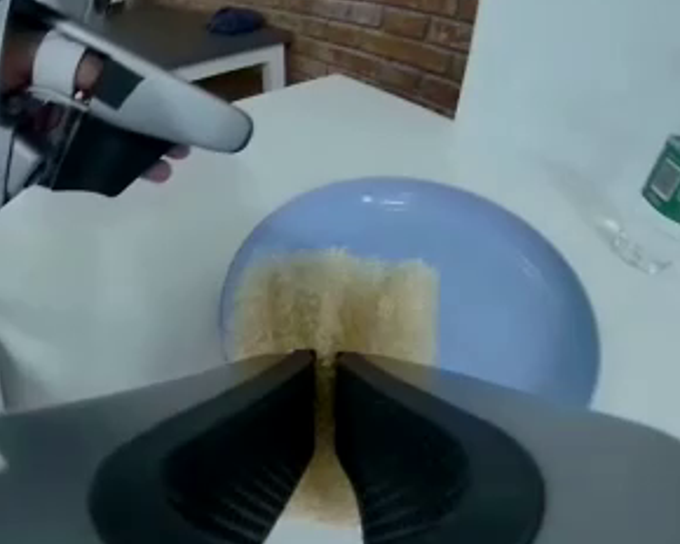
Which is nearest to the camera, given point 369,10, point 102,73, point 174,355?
point 102,73

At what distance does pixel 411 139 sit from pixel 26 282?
1.509 feet

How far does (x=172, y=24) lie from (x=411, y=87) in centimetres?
97.5

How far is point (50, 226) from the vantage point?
11.95 inches

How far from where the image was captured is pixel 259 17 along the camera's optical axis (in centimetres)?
88.2

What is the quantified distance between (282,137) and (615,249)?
0.405 meters

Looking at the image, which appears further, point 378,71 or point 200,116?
point 378,71

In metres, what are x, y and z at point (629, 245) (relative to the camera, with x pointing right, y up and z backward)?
(0.277, 0.012, -0.290)

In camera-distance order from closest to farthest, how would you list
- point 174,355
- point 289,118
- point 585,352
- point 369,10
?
point 585,352, point 174,355, point 289,118, point 369,10

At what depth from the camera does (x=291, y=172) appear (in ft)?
1.243

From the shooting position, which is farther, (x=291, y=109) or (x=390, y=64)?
(x=390, y=64)

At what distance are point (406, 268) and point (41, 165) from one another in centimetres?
17.8

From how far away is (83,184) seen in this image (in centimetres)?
17.7

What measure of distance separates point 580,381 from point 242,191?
328 millimetres

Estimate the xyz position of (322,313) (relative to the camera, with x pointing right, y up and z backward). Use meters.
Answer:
(-0.006, -0.015, -0.127)

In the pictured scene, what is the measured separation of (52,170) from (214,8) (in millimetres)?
1349

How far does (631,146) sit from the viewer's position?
320 millimetres

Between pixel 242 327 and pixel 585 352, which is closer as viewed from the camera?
pixel 242 327

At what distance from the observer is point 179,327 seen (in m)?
0.249

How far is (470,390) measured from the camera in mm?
84

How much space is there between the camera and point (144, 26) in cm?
103.5

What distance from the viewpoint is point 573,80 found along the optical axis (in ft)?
1.075

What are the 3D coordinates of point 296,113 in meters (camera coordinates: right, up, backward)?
(-0.064, 0.228, -0.474)
